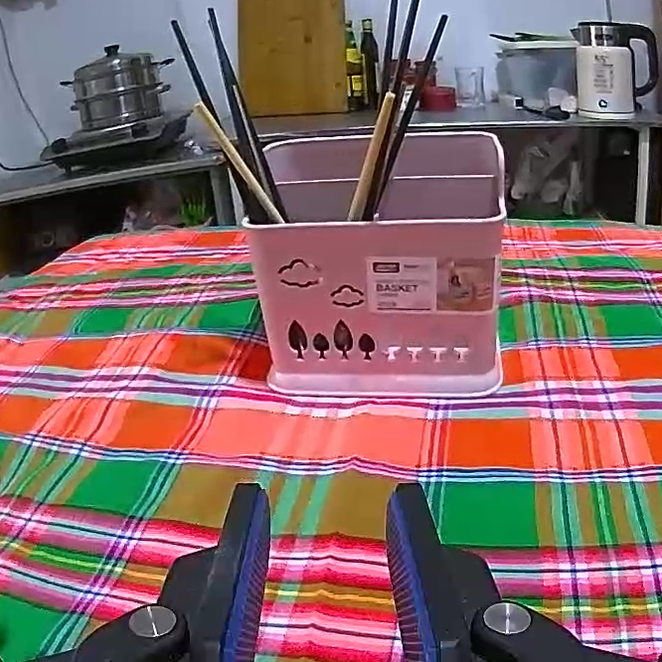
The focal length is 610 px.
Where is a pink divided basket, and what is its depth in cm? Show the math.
Location: (390, 304)
Endpoints: (252, 264), (498, 264)
Apparent size = 498 - 252 = 246 px
Actual size ≈ 13.9 cm
Depth = focal length · actual size / apparent size = 610 · 13.9 / 246 = 34.5 cm
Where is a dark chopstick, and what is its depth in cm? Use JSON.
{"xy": [374, 196], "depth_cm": 34.4}
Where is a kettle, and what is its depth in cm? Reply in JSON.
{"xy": [605, 62], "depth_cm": 120.6}
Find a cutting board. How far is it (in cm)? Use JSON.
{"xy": [290, 12], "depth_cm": 157.5}
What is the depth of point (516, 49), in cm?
143.3
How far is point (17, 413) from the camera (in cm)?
38.5
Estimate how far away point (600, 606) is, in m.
0.213
